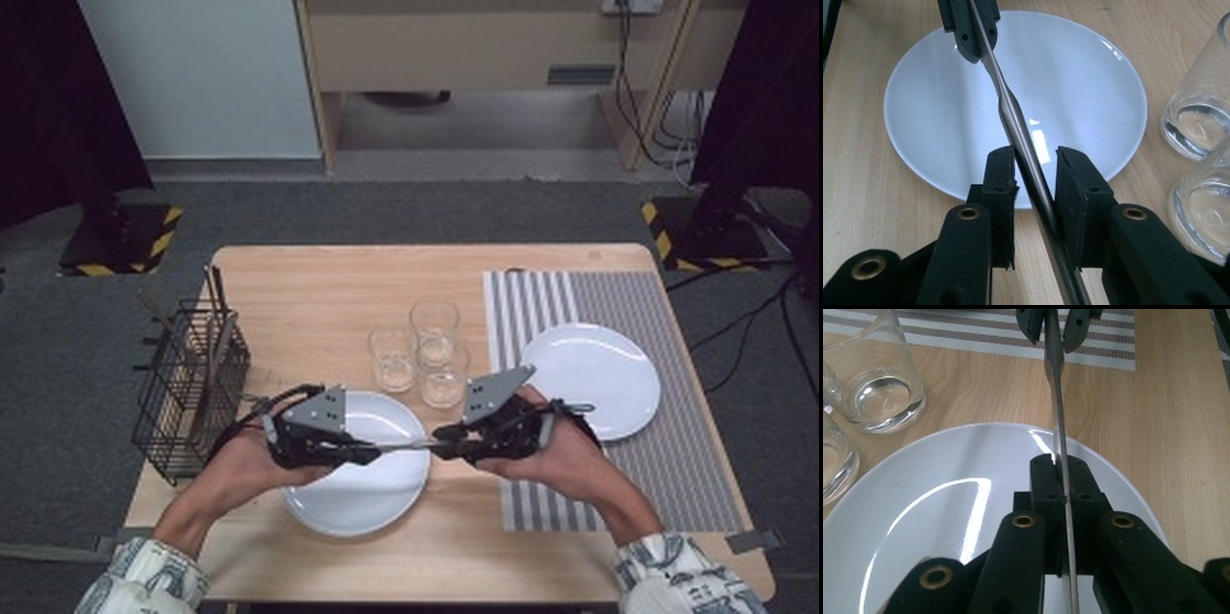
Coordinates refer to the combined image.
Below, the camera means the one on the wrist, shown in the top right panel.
Could you check which is nearer to the camera, point x=1113, y=218 or the cutlery at x=1009, y=108?
(1) point x=1113, y=218
(2) the cutlery at x=1009, y=108
(1) point x=1113, y=218
Identify whichever of point x=1176, y=213 and point x=862, y=96 lies farther from the camera.
(1) point x=1176, y=213
(2) point x=862, y=96
(2) point x=862, y=96
Give me the depth of point x=941, y=173.
(1) 4.3 centimetres
(2) 8.8 centimetres
(3) 18.0 centimetres
(4) 36.7 centimetres
(3) 18.0 centimetres
Based on this photo, what's the distance between the cutlery at x=1009, y=108 and point x=1205, y=210?
(1) 15.5 centimetres
(2) 4.1 centimetres
(3) 30.0 centimetres
(4) 8.0 centimetres
(1) 15.5 centimetres
How much distance lies between point x=1176, y=213 and point x=1113, y=218, point to point?
(1) 6.0 centimetres
(2) 14.0 centimetres
(3) 21.4 centimetres
(4) 9.2 centimetres
(2) 14.0 centimetres
What's the camera's distance to point x=867, y=196?
(1) 18.9 centimetres
(2) 38.3 centimetres
(3) 158.3 centimetres
(4) 77.9 centimetres
(1) 18.9 centimetres
Estimate the distance between the camera and point x=1205, y=210.
(1) 18.5 centimetres
(2) 11.5 centimetres
(1) 18.5 centimetres
Range to point x=941, y=83?
(1) 23.4 centimetres
(2) 111.3 centimetres
(3) 51.1 centimetres
(1) 23.4 centimetres
